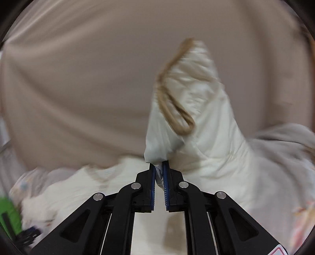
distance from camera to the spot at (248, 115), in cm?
30.2 cm.
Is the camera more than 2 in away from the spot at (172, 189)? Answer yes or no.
Yes.
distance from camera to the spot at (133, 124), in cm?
32.2 cm.
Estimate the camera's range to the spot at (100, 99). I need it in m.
0.274 m.
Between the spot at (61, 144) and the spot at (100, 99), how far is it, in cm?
29.9 cm.
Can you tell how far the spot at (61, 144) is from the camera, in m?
0.378 m.
